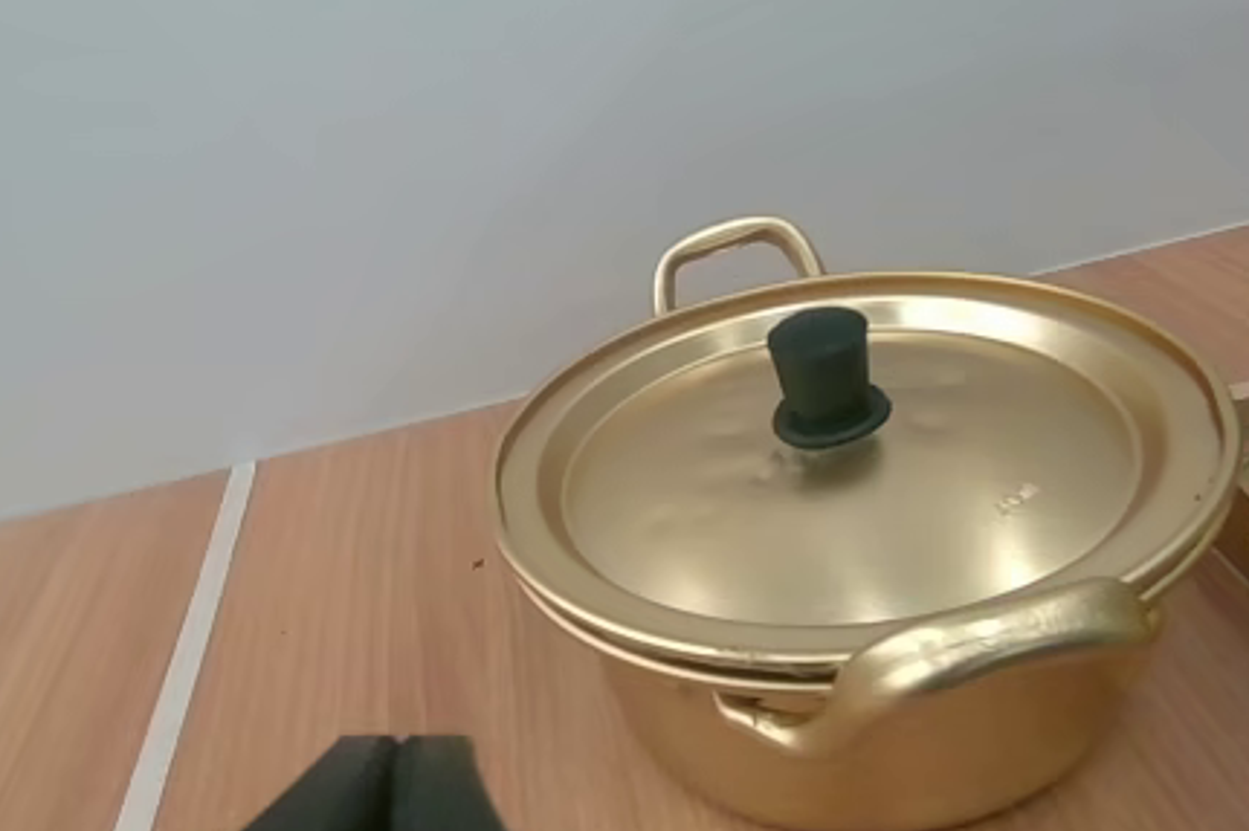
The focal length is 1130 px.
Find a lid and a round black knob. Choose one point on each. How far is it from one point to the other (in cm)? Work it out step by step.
Lid: pixel (723, 496), depth ≈ 25.9 cm
Round black knob: pixel (833, 403), depth ≈ 25.9 cm
Offset across the image ≈ 3.3 cm
Depth offset = 25.9 − 25.9 = 0.0 cm
Distance = √(offset across the image² + depth offset²) = √(3.3² + 0.0²) = 3.3 cm
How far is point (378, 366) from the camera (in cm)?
48.2
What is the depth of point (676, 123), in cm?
42.7
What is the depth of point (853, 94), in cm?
42.5
